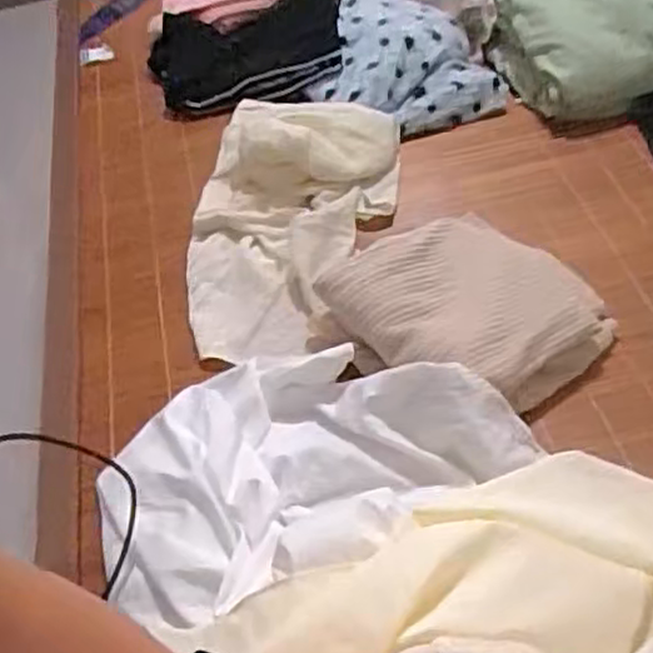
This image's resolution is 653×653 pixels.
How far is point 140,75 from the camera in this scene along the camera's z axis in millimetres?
1366

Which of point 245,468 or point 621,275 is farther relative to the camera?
point 621,275

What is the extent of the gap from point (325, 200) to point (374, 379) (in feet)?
1.089

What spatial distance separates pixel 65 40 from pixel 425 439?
1148 millimetres

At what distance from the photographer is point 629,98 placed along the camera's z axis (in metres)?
1.118

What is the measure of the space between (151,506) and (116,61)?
0.845 meters

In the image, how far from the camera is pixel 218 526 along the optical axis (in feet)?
2.409

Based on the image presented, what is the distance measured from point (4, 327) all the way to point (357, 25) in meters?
1.028

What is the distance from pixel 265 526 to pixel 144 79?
905 millimetres

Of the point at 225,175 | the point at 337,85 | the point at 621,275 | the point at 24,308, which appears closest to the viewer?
the point at 621,275

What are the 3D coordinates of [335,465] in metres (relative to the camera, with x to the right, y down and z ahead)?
(0.010, 0.133, 0.769)

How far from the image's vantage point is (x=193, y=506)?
751mm

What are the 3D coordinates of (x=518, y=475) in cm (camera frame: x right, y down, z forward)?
(17.5, 13.6, 72.2)

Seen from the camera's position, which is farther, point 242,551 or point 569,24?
point 569,24

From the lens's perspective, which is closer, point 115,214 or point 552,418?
point 552,418

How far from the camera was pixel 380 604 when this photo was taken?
0.608 metres

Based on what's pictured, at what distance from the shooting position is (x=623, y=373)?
0.834 metres

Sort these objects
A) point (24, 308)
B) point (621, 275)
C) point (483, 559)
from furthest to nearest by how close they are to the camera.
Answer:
point (24, 308) → point (621, 275) → point (483, 559)

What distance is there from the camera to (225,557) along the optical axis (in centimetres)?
71.6

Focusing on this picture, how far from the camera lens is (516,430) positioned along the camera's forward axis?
0.738 meters

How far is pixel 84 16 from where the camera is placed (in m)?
1.504

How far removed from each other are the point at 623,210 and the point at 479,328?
0.331 meters

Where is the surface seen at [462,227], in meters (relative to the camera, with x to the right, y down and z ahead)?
(0.163, -0.119, 0.951)
